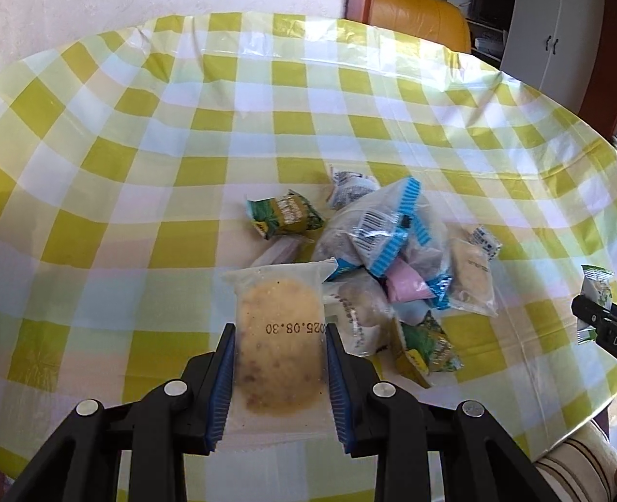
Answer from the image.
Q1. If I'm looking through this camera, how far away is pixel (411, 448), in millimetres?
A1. 53 mm

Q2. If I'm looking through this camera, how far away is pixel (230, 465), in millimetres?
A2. 132 mm

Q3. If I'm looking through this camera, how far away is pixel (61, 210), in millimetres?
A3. 210 mm

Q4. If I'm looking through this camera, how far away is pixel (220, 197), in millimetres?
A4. 282 mm

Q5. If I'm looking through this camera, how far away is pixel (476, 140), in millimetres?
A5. 436 mm

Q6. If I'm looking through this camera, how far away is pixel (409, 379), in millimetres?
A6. 181 mm

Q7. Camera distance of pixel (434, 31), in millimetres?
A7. 1036 mm

